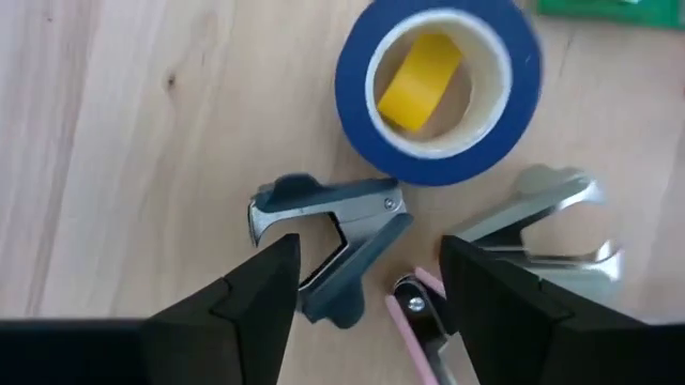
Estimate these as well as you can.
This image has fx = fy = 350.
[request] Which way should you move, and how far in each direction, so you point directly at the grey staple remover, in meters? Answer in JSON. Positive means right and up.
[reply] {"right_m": -0.002, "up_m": 0.008}
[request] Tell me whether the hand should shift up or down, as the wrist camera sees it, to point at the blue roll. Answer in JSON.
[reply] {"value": "up"}
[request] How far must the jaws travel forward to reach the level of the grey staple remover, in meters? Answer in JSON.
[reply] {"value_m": 0.011}
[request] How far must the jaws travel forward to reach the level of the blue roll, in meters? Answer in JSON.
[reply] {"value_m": 0.023}
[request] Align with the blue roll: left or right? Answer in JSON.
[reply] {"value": "right"}
